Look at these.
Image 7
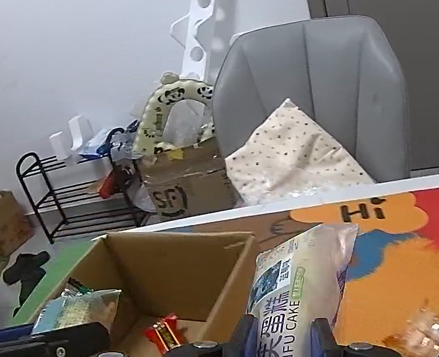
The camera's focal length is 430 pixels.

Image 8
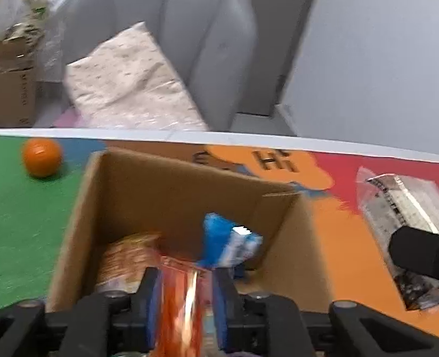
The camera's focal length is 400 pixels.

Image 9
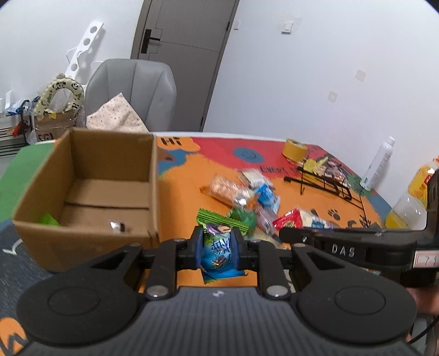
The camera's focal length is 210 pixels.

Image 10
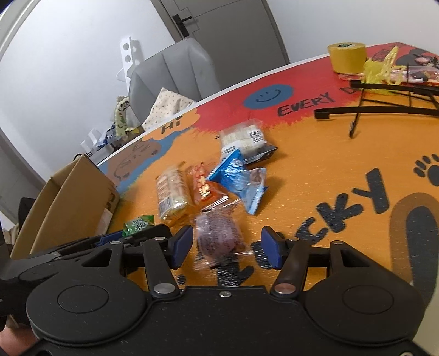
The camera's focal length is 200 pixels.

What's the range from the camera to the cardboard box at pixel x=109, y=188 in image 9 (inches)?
12.6 inches
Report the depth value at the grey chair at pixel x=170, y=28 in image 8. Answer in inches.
38.0 inches
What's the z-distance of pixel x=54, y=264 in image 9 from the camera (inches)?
6.2 inches
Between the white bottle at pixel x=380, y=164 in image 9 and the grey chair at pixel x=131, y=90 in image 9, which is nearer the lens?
the white bottle
